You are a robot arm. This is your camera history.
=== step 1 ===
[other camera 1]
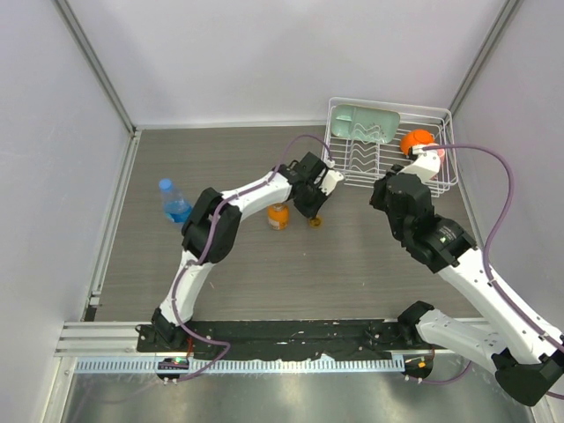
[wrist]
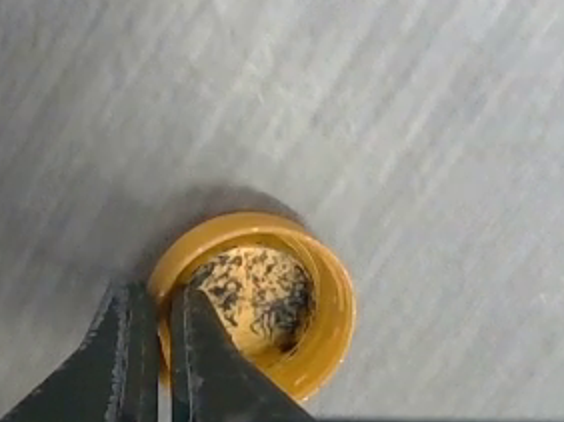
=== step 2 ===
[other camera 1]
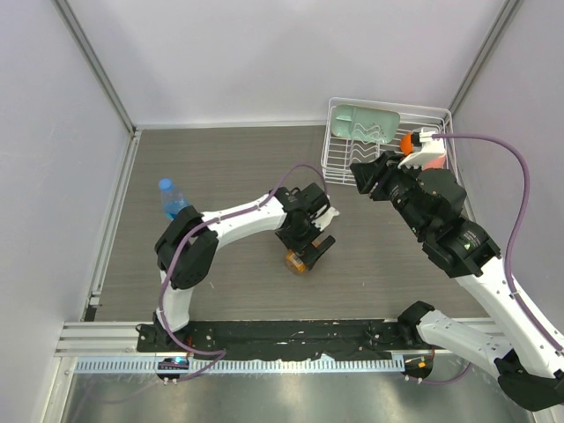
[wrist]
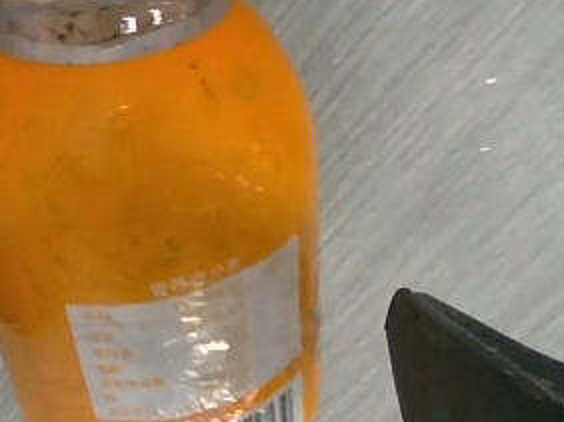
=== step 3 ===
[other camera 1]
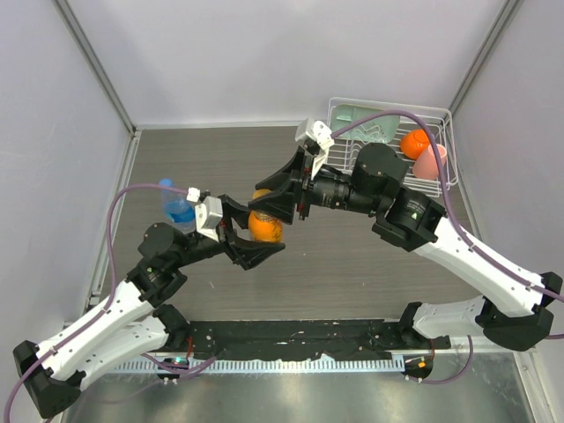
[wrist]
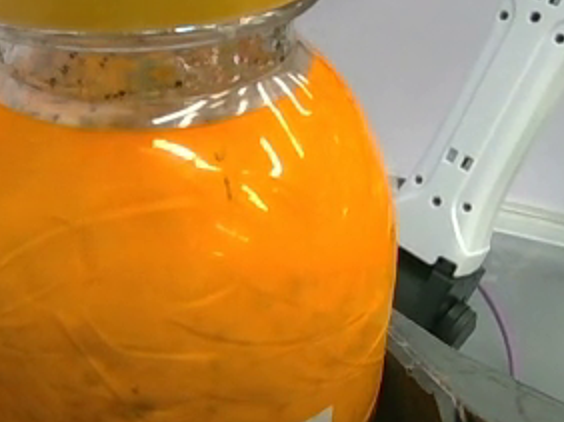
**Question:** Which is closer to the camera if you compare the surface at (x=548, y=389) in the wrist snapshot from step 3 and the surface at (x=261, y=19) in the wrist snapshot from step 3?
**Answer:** the surface at (x=261, y=19) in the wrist snapshot from step 3

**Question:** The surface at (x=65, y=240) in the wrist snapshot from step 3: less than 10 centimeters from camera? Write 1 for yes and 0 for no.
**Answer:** 1

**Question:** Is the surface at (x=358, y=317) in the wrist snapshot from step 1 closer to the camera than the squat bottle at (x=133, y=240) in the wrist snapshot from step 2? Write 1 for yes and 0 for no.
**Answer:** 0

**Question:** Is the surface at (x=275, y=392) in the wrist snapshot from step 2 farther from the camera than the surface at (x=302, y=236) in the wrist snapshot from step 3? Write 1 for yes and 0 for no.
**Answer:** 1

